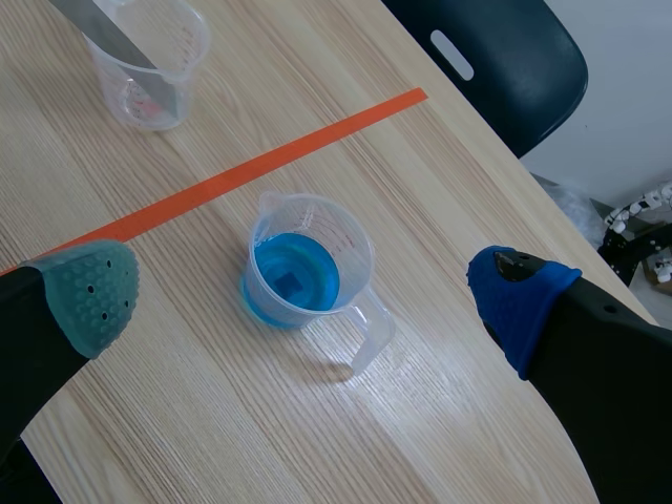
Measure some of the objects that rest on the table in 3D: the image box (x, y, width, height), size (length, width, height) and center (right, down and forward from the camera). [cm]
1. clear plastic measuring cup: [243, 192, 152, 183]; [15.7, 9.1, 8.5]; [-0.6, 2.8, 33.7] cm

